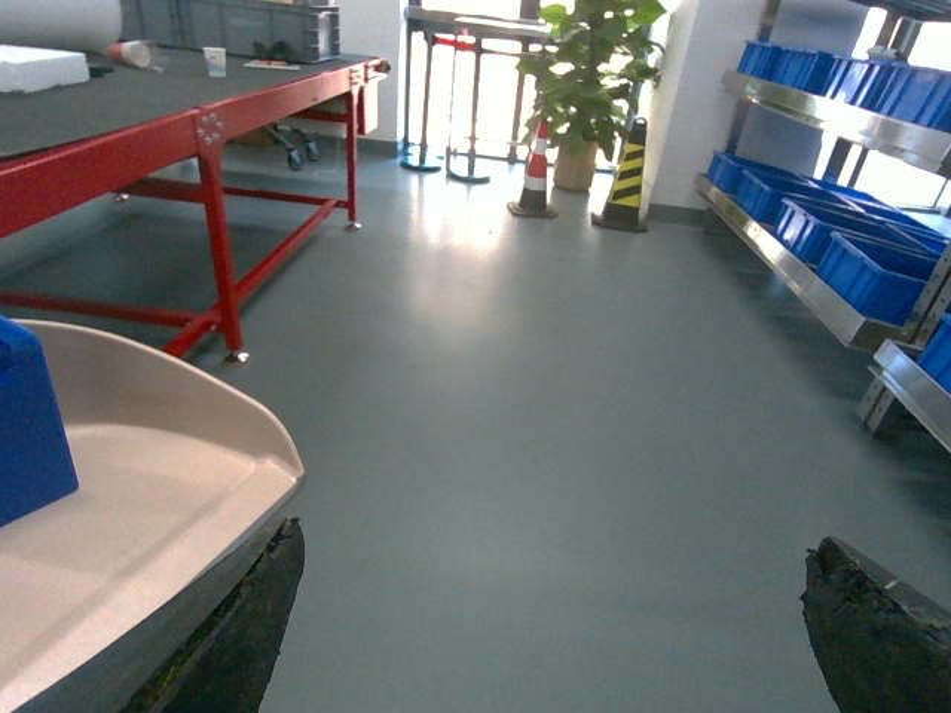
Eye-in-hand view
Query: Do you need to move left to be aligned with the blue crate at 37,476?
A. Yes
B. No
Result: A.
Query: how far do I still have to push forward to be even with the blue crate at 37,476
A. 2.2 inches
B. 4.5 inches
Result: B.
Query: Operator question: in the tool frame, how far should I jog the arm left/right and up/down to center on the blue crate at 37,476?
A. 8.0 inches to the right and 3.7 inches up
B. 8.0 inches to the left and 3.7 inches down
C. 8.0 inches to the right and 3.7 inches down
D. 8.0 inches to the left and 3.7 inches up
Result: B.
